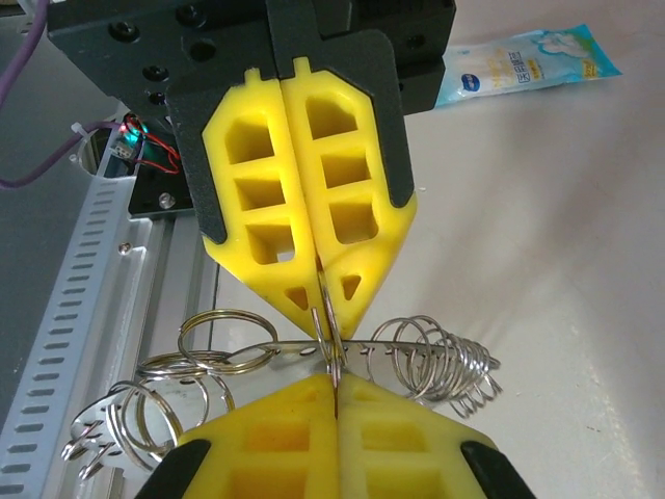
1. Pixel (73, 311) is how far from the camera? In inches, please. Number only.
11.9
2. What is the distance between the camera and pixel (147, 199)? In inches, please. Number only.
13.5
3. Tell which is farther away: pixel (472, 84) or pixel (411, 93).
pixel (472, 84)
